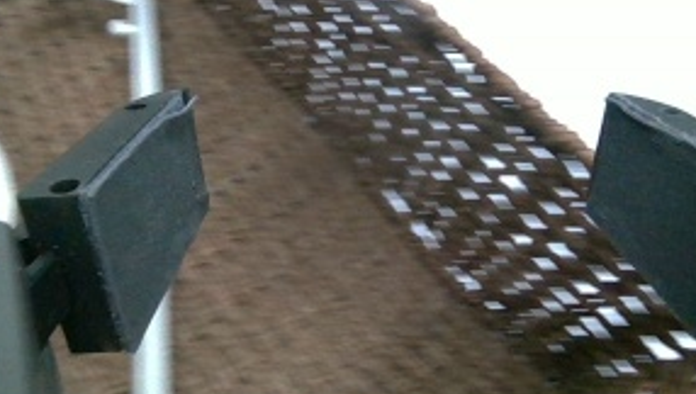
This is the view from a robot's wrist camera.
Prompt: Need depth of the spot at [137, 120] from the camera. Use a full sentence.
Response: Measured from the camera, the spot at [137, 120] is 8.7 cm away.

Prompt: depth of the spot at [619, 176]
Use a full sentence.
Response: In camera coordinates, the spot at [619, 176] has a depth of 9.6 cm.

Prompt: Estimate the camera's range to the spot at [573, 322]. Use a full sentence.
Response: The photo places the spot at [573, 322] at a depth of 20.8 cm.

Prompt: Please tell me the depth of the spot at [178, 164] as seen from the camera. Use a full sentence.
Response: The depth of the spot at [178, 164] is 9.5 cm.

